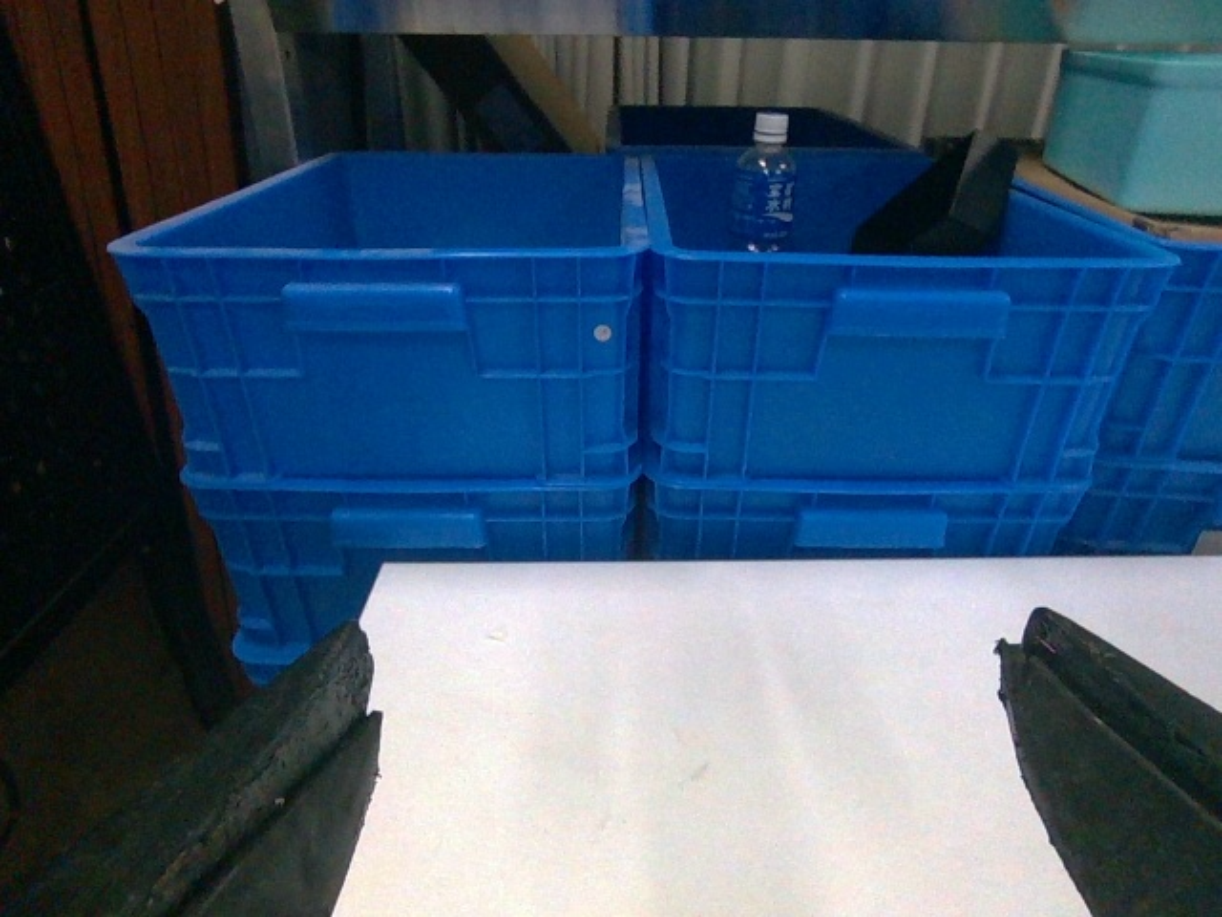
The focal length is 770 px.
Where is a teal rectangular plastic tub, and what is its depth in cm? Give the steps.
Position in the image: (367, 314)
Endpoints: (145, 313), (637, 318)
Span in pixels = √((637 − 145)² + (318 − 313)²) = 492 px
Real span ≈ 29.3 cm
Distance = focal length × real span / span in pixels = 770 × 29.3 / 492 = 45.9 cm
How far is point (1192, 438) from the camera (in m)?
0.55
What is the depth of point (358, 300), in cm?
43.3
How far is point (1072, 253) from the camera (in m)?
0.54
